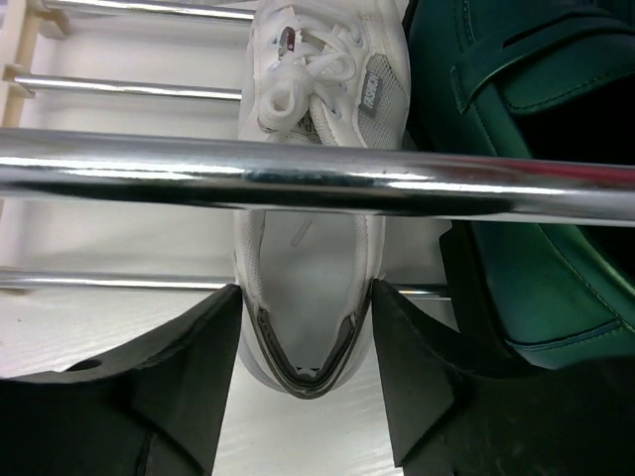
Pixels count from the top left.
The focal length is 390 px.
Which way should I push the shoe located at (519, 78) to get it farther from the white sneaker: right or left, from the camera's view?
right
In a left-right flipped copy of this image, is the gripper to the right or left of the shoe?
right
